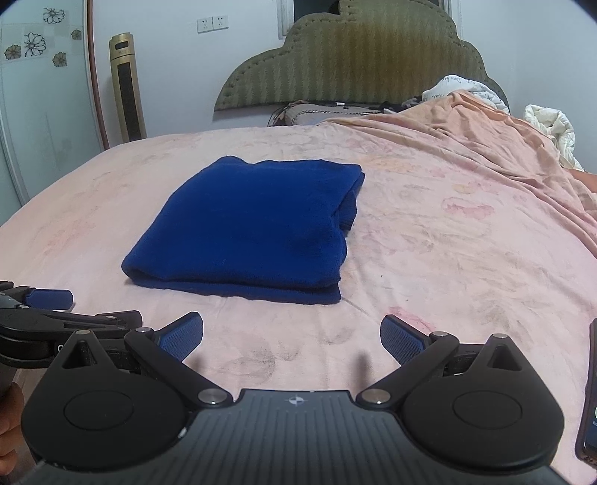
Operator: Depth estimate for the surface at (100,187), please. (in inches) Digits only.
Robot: 18.1
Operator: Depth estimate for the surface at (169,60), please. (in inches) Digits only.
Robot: 45.6
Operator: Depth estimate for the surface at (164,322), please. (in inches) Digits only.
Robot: 7.9
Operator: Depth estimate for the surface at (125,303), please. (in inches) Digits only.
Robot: 8.5
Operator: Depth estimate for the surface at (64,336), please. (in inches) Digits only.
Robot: 4.0
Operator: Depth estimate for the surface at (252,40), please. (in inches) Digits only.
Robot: 46.5
